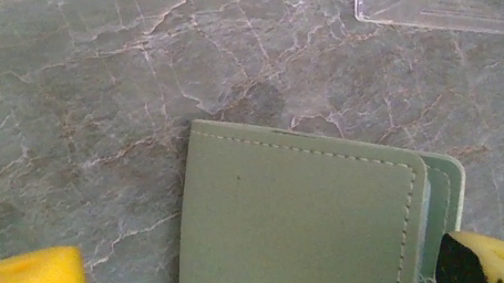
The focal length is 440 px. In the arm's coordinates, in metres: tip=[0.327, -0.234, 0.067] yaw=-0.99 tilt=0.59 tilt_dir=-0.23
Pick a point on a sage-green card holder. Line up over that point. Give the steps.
Sage-green card holder: at (311, 232)
Going straight down, the gripper lands at: (198, 202)
Offset right in the picture ≈ 0.019 m
Offset up in the picture ≈ 0.000 m
Picture right, in the arm's axes = (cos(yaw), sin(yaw)) = (cos(-0.99), sin(-0.99)) = (0.549, -0.836)
Picture up, in the arm's axes = (-sin(yaw), cos(yaw)) = (0.836, 0.549)
Move = offset right × picture right + offset up × picture up = 0.019 × (0.549, -0.836) + 0.000 × (0.836, 0.549) = (0.010, -0.016) m
New position = tip + move = (0.327, -0.234) + (0.010, -0.016) = (0.337, -0.250) m
Distance to move = √(0.010² + (-0.016)²) = 0.019 m
Lined up before moving (within 0.02 m)? 0.019 < 0.02, so yes
